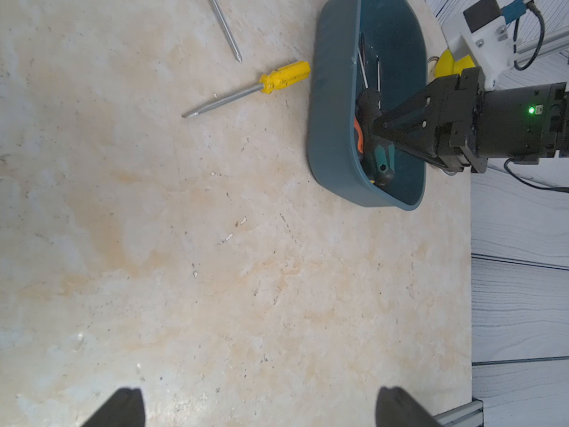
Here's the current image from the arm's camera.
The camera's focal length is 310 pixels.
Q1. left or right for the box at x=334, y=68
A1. right

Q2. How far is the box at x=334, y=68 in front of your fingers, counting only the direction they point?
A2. approx. 0.28 meters

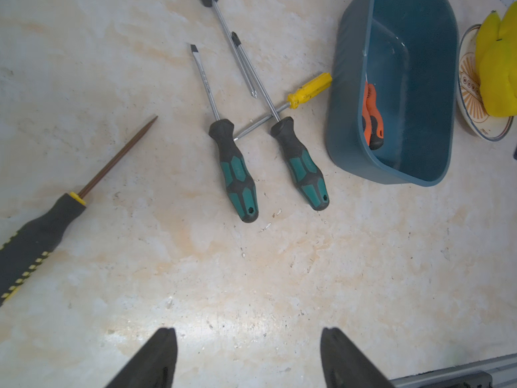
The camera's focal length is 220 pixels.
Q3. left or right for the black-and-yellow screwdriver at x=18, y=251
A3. left

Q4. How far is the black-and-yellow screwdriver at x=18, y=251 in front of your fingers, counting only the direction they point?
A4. approx. 0.07 meters

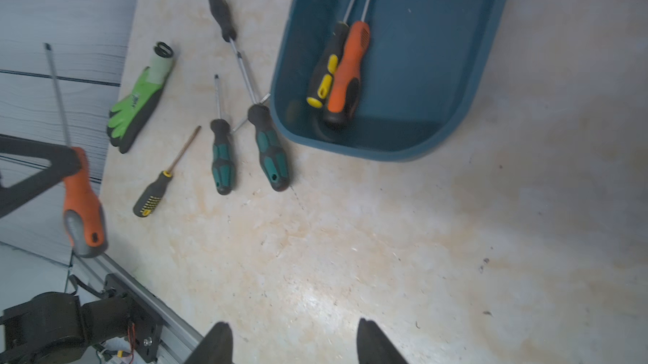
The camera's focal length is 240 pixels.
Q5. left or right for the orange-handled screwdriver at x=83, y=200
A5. left

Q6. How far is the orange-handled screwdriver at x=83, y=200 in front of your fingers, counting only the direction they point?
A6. approx. 0.10 meters

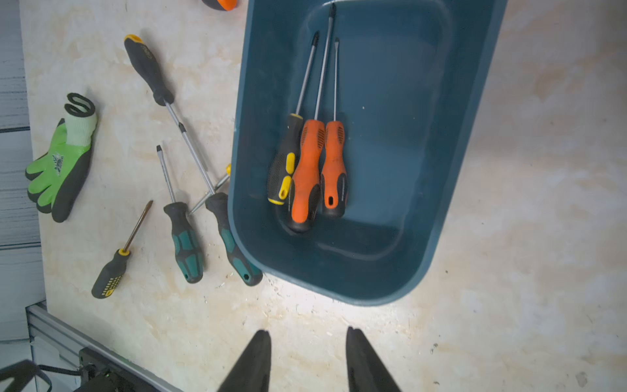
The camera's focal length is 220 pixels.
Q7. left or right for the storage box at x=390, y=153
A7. right

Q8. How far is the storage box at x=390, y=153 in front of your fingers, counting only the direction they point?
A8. approx. 0.14 meters

